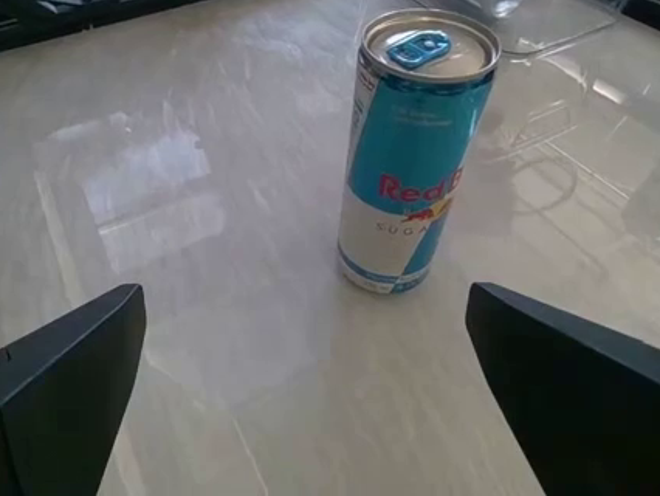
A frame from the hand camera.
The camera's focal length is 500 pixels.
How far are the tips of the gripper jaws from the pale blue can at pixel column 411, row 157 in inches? roughly 4.3 inches
